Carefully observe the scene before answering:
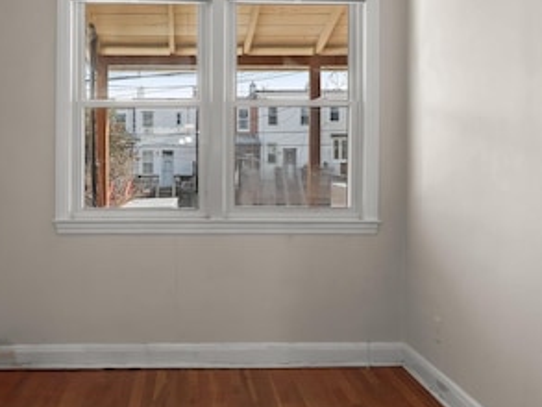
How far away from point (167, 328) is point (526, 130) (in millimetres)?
2298

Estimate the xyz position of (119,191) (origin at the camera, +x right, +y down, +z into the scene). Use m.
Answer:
(-0.97, -0.08, 3.92)

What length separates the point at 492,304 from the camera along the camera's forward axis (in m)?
2.96

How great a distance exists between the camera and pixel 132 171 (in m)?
3.91

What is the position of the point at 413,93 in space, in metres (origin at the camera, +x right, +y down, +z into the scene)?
(0.83, -0.66, 3.88)

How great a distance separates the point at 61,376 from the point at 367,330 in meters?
1.86

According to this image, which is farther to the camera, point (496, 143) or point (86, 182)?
point (86, 182)

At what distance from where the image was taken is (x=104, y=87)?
3859 millimetres

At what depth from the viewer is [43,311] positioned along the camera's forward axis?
3.75 meters

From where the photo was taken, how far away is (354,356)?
403 cm

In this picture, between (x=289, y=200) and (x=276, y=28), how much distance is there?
109cm

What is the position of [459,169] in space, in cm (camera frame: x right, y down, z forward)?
(91, -18, 327)

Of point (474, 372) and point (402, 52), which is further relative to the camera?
point (402, 52)

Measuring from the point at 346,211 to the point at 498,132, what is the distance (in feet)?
4.56

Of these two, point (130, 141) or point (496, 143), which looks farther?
point (130, 141)

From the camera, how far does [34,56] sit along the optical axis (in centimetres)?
364

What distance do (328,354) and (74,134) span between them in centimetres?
206

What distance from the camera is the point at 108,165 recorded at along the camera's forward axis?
390cm

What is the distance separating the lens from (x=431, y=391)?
11.9 feet

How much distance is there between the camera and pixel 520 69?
2647mm

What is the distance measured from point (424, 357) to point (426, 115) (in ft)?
4.47
